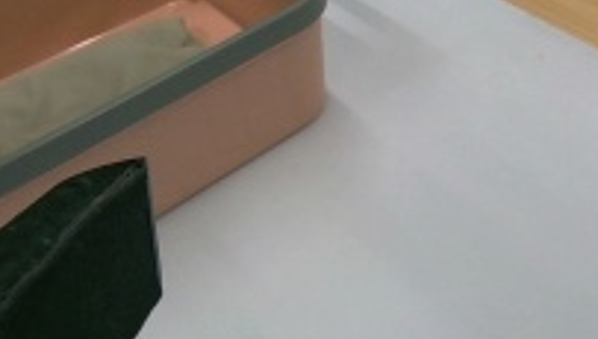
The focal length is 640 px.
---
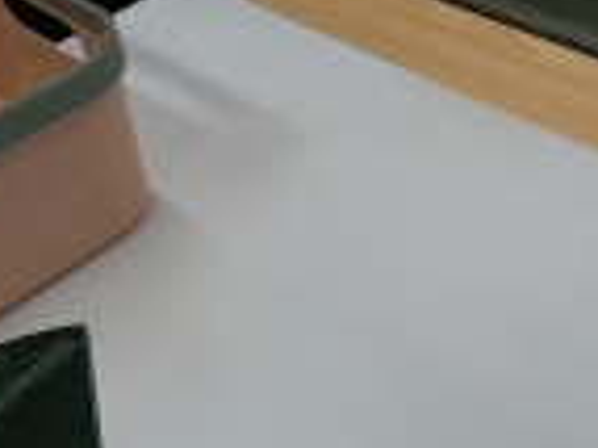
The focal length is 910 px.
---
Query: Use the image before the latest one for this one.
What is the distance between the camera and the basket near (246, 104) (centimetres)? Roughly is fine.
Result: 34 cm
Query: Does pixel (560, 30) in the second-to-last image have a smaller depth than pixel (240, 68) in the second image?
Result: yep
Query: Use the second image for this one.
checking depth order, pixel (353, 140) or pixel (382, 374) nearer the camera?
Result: pixel (382, 374)
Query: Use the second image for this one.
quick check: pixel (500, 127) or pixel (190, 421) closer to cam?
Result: pixel (190, 421)
